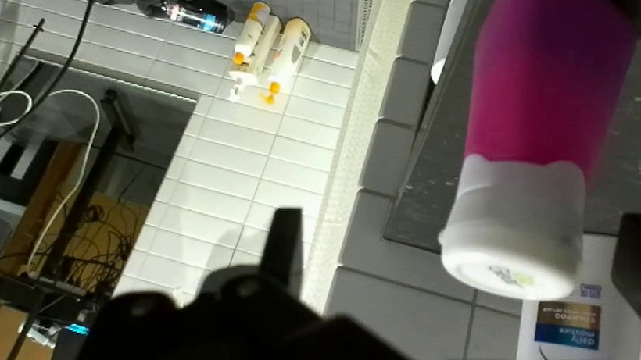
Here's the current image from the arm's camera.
* **depth to pixel (x=406, y=231):** 46.8 centimeters
* **proximity winner pixel (x=627, y=201) vs pixel (x=210, y=351):** Pixel (x=210, y=351)
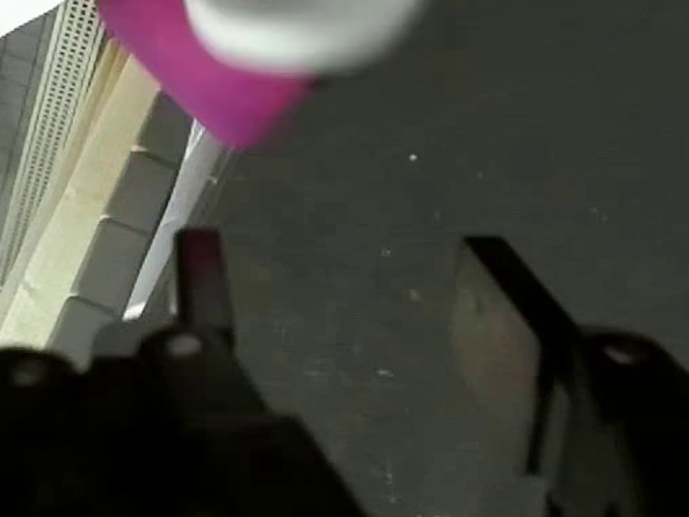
* **depth to pixel (x=155, y=139):** 78.3 centimeters
* **proximity winner pixel (x=292, y=139) vs pixel (x=18, y=175):** Pixel (x=292, y=139)
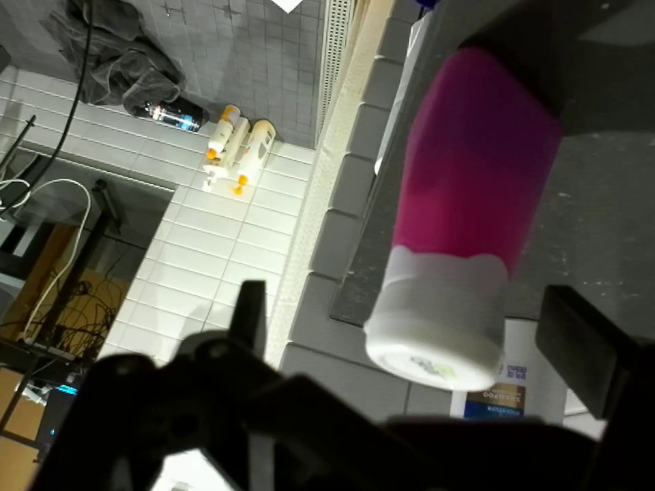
* **depth to pixel (x=489, y=383):** 13.9 centimeters
* **proximity winner pixel (x=116, y=275) vs pixel (x=499, y=164):** Pixel (x=499, y=164)
